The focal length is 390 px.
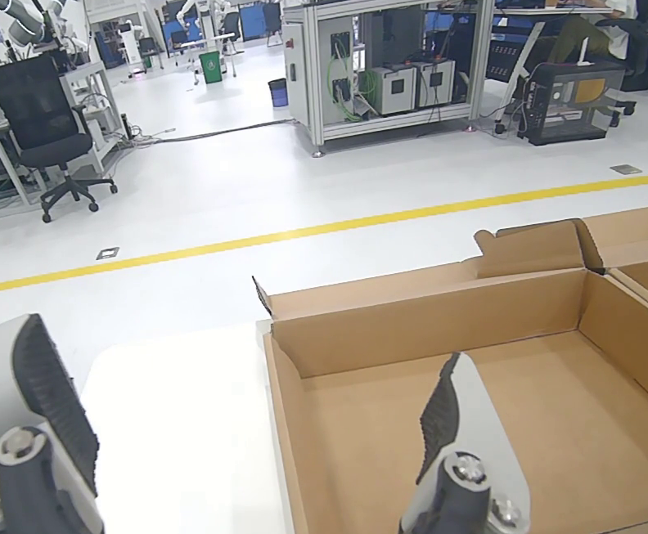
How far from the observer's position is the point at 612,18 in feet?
9.259

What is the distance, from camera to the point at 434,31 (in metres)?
3.649

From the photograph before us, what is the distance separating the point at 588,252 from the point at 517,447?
21.8cm

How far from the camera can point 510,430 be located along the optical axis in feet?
1.099

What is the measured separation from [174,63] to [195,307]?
6.273 m

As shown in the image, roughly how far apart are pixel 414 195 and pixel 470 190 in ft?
0.957

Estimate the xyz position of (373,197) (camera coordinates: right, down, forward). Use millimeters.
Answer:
(273, -389, 2427)

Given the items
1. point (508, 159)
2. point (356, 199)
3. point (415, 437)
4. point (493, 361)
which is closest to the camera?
point (415, 437)

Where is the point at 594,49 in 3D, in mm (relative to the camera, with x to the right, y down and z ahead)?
(1685, -1356, 2896)

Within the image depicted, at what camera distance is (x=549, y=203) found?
87.51 inches

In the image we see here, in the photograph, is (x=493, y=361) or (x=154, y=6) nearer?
(x=493, y=361)

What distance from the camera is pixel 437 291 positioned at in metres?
0.402

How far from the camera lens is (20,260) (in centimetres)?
212.9

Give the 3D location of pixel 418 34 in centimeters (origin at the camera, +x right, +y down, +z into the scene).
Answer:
(67.0, -168.5, 327.9)

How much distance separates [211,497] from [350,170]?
2636mm

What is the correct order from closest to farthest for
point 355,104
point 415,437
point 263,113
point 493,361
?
point 415,437, point 493,361, point 355,104, point 263,113

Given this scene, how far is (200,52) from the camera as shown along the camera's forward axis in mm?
6657

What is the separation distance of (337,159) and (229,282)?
1521 millimetres

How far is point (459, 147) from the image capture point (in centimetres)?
294.0

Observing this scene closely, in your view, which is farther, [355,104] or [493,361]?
[355,104]

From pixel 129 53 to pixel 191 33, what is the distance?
1021 millimetres

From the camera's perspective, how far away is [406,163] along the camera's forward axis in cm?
279.3

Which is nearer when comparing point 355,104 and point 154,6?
point 355,104
